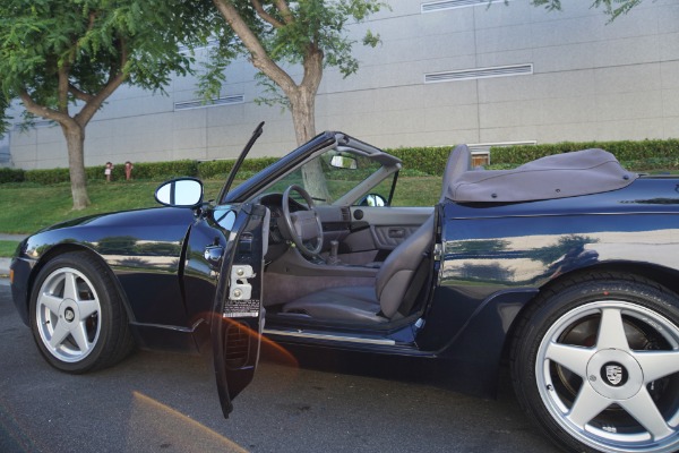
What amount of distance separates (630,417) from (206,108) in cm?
2069

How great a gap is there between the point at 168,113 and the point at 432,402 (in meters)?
21.1

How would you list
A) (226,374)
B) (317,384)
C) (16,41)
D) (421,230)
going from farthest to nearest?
(16,41) → (317,384) → (421,230) → (226,374)

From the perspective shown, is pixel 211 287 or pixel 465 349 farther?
pixel 211 287

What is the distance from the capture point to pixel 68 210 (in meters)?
14.7

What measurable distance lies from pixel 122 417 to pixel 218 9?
996 cm

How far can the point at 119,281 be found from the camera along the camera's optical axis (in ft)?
9.77

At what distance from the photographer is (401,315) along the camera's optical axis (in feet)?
8.77

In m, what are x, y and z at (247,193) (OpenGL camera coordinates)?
(-0.55, 0.20, -3.06)

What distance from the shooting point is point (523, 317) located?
221cm

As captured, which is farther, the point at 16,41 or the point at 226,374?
the point at 16,41

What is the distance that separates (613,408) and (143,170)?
2081 cm

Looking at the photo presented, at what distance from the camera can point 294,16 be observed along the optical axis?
32.0ft

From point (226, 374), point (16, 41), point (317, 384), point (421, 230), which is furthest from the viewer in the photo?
point (16, 41)

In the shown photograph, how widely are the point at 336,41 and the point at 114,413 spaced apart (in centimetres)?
864

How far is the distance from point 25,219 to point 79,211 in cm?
140

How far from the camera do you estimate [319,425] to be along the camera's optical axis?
255cm

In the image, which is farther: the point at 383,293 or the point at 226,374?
the point at 383,293

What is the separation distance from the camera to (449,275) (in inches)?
88.3

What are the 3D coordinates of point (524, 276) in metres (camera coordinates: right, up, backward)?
(0.78, -0.21, -2.13)

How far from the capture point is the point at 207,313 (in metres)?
2.74

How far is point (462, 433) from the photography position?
2.47 m

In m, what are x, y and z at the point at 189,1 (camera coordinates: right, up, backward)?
(-3.31, 4.95, -11.23)
